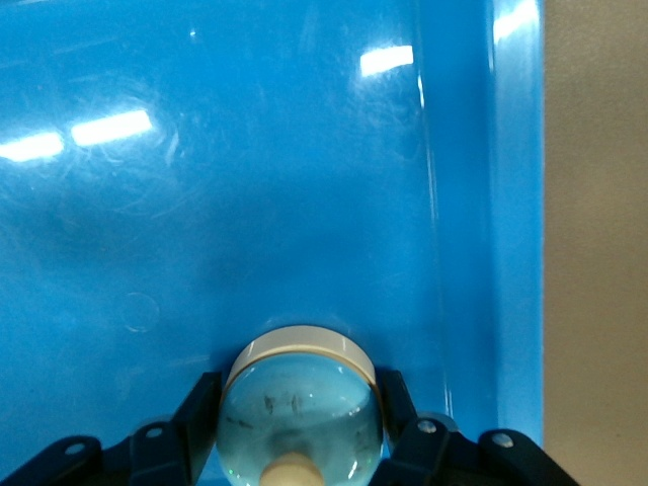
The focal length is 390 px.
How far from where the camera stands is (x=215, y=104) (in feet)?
0.41

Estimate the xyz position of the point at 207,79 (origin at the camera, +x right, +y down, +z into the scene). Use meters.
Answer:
(-0.038, -0.053, 0.124)

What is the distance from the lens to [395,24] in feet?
0.39

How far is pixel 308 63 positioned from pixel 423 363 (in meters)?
0.12

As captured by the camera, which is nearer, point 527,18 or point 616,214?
point 527,18

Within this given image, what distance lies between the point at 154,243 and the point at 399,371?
0.10 meters

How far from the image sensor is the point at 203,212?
13.6cm

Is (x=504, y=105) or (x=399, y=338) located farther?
(x=399, y=338)

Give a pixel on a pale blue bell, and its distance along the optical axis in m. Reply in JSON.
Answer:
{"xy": [300, 410], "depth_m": 0.121}

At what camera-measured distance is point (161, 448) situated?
0.10 metres

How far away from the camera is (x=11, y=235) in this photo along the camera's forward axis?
0.454 ft

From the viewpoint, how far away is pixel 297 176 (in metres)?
0.13

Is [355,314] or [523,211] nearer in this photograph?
[523,211]

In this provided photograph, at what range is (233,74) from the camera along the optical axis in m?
0.12

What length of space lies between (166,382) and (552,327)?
153 millimetres

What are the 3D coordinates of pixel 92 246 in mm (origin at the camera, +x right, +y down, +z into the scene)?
(-84, 1, 139)

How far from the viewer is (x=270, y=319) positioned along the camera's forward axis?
14.7 centimetres

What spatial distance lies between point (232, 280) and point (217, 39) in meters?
0.08
